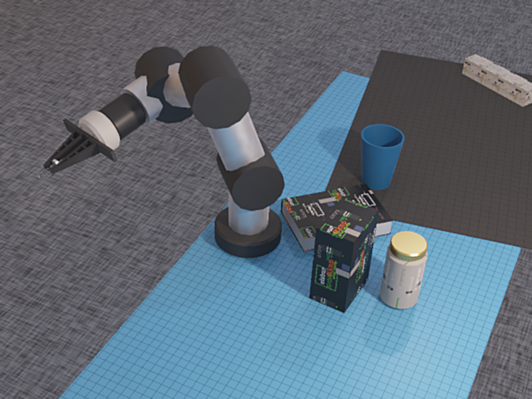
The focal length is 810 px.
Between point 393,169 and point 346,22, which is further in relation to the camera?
point 346,22

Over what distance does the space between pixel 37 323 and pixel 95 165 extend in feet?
2.304

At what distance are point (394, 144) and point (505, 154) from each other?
28.2 centimetres

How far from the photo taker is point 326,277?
129.6cm

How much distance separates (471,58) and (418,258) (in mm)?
841

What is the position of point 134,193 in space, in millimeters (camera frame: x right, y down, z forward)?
(-411, -19, 2542)

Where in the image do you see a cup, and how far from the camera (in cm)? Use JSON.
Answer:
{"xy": [379, 157], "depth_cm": 152.7}

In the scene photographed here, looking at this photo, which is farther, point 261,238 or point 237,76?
point 261,238

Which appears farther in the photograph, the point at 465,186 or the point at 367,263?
the point at 465,186

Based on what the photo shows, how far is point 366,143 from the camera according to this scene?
4.997 ft

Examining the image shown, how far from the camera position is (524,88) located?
1.839 m

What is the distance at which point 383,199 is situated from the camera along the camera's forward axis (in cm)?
156.1

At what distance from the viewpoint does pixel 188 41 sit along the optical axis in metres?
3.361

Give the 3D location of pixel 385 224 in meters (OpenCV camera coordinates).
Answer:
(0.214, 0.044, 1.463)

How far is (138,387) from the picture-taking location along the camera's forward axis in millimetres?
1185

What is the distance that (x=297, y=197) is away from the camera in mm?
1506

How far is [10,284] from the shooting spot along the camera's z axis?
220.2cm

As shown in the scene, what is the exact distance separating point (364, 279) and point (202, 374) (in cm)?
32.6
